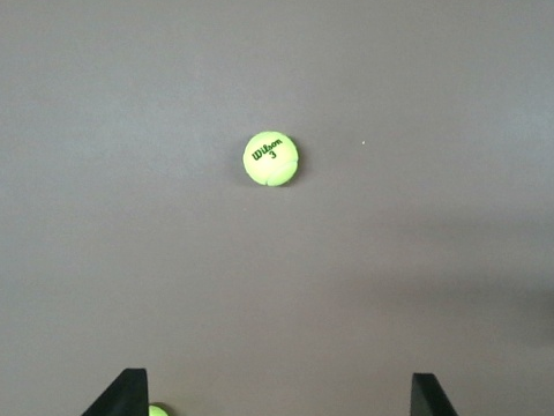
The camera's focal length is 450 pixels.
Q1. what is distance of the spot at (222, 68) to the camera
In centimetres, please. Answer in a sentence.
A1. From the look of it, the spot at (222, 68) is 60.7 centimetres from the camera.

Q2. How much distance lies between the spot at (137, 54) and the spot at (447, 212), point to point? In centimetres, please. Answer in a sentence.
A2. The estimated distance from the spot at (447, 212) to the spot at (137, 54) is 46.5 centimetres.

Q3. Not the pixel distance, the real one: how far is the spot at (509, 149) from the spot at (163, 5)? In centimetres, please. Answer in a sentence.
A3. The direct distance between the spot at (509, 149) and the spot at (163, 5) works out to 49.5 centimetres.

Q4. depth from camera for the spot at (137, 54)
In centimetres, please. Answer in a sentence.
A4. The spot at (137, 54) is at a depth of 61.7 centimetres.

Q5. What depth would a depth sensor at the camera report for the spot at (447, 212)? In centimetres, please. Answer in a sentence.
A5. Relative to the camera, the spot at (447, 212) sits at a depth of 59.0 centimetres.

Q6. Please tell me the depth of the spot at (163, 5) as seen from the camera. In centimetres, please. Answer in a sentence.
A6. Along the camera's viewing axis, the spot at (163, 5) is 60.9 centimetres out.

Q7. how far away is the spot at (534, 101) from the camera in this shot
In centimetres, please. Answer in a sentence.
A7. Seen from the camera, the spot at (534, 101) lies at a depth of 56.7 centimetres.

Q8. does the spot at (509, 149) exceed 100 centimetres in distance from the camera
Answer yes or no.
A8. no

